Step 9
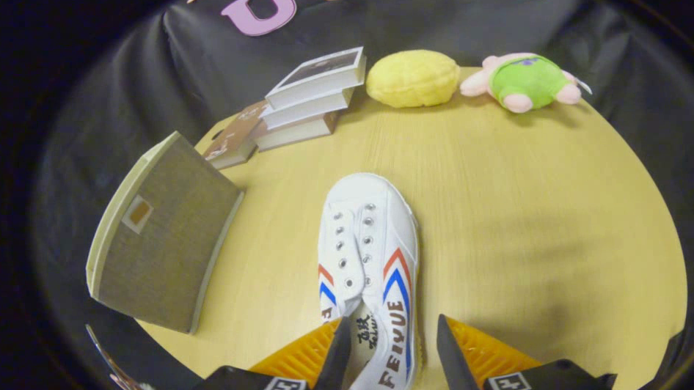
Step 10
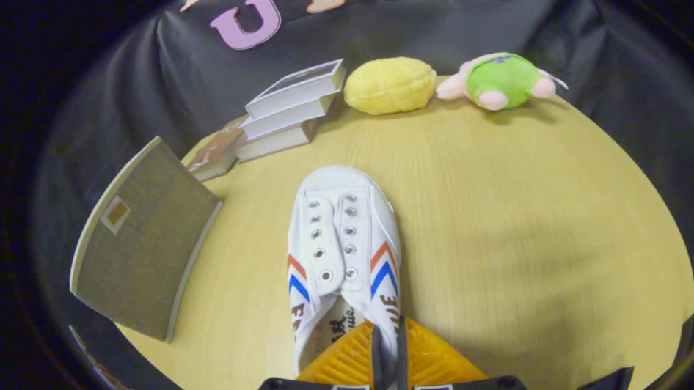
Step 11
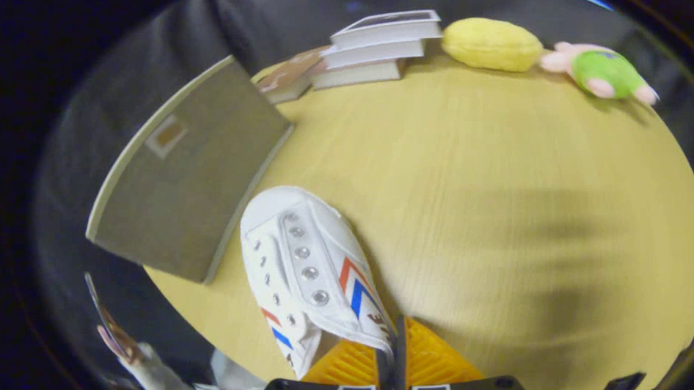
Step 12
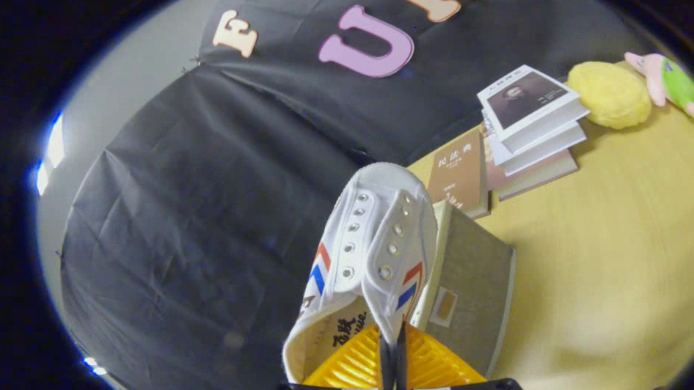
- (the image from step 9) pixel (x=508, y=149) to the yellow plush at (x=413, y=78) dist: 19.6 cm.
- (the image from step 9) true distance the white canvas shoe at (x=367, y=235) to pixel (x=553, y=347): 20.7 cm.
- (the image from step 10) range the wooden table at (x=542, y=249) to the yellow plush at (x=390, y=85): 35.0 cm.
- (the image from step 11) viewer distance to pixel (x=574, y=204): 14.3 cm.
